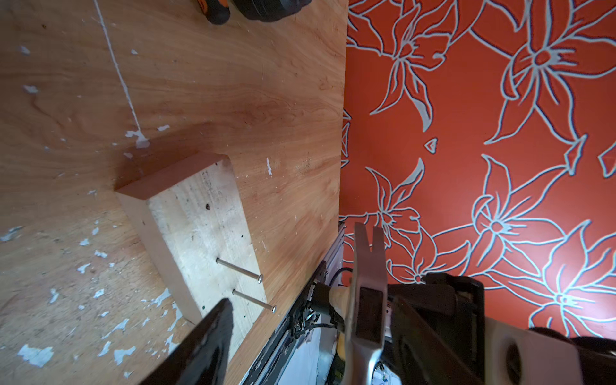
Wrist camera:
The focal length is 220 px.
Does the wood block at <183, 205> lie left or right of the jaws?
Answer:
left
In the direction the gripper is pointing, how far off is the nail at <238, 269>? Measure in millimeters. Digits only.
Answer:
81
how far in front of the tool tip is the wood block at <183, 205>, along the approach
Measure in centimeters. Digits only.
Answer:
8.0
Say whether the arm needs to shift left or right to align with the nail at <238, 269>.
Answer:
left
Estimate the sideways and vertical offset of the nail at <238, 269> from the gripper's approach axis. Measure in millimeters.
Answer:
66 left; 63 down
